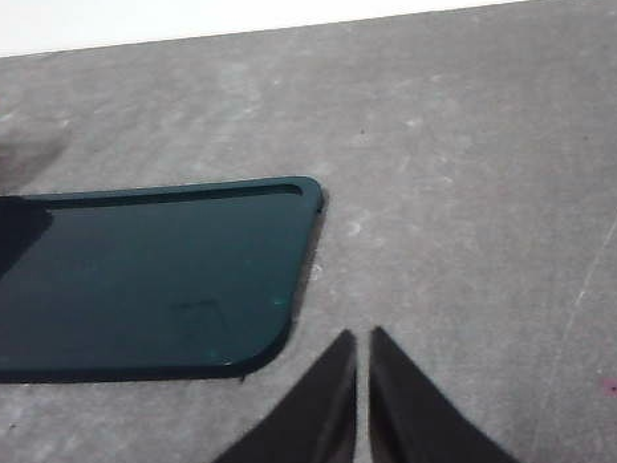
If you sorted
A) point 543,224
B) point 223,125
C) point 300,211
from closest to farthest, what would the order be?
point 543,224 < point 300,211 < point 223,125

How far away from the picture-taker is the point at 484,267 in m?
0.307

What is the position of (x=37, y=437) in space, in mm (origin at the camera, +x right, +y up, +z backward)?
(-117, -89, -277)

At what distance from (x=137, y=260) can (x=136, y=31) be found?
0.483m

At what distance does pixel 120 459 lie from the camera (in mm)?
259

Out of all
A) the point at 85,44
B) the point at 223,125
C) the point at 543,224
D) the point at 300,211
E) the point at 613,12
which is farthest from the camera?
the point at 85,44

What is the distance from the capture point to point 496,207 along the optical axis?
1.139 feet

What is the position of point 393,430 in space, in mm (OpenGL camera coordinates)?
(13, -29, -89)

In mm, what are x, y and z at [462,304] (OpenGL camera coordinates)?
(75, -36, -289)

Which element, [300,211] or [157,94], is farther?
[157,94]

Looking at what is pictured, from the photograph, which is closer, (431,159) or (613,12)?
(431,159)

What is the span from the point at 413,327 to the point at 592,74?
0.310 m

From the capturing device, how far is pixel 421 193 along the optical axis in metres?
0.374

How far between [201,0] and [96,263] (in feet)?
1.483

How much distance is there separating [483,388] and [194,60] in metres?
0.529

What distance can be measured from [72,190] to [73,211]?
0.040 m

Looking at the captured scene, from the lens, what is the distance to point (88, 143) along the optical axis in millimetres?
530

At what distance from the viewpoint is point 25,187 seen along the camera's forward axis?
1.582ft

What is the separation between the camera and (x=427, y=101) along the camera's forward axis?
0.481 meters

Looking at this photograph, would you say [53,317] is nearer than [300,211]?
Yes

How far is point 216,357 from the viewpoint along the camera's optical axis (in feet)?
0.933

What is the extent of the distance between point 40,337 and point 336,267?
157 mm

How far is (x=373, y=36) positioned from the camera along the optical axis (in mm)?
634
